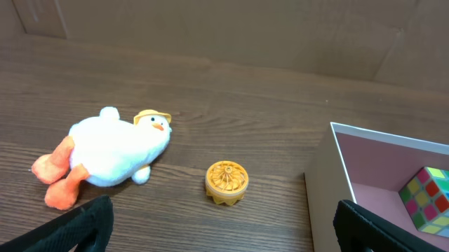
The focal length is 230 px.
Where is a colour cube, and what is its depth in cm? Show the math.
Location: (424, 193)
Endpoints: (424, 167), (424, 231)
Apparent span = 231 - 167 = 64 px
Physical span ≈ 7.4 cm
Depth = focal length · physical span / apparent span = 230 · 7.4 / 64 = 26.6 cm
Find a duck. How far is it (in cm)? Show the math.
Location: (109, 148)
Endpoints: (92, 117), (115, 185)
Apparent span = √((115 - 92)² + (185 - 117)²) = 72 px
Physical span ≈ 7.9 cm
Depth = focal length · physical span / apparent span = 230 · 7.9 / 72 = 25.2 cm
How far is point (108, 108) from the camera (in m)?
0.280
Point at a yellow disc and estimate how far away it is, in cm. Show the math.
Location: (226, 175)
Endpoints: (205, 183), (248, 183)
Apparent span = 248 - 205 = 43 px
Physical span ≈ 5.0 cm
Depth = focal length · physical span / apparent span = 230 · 5.0 / 43 = 26.7 cm
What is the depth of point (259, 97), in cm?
47.6
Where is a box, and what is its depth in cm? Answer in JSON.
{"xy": [367, 161], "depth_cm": 29.1}
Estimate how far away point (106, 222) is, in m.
0.091
